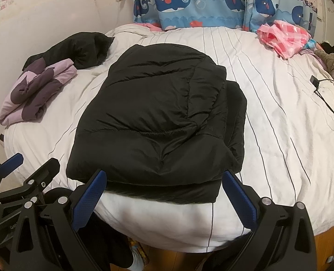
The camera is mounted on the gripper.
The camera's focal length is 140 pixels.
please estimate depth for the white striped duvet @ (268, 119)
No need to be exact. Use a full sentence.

Along the camera's viewing axis, the white striped duvet @ (268, 119) is 30 centimeters out.

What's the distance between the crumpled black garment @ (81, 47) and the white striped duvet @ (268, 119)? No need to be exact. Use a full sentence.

A string stretched from the crumpled black garment @ (81, 47) to the white striped duvet @ (268, 119) would measure 76 centimeters.

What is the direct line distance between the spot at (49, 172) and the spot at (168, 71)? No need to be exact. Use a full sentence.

The straight-line distance between the spot at (49, 172) and the spot at (168, 71) is 22 centimeters.

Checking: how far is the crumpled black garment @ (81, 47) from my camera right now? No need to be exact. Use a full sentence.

Looking through the camera, the crumpled black garment @ (81, 47) is about 47 centimeters away.

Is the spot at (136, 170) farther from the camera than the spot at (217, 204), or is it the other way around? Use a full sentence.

Checking the spot at (136, 170) against the spot at (217, 204), the farther from the camera turns out to be the spot at (217, 204).

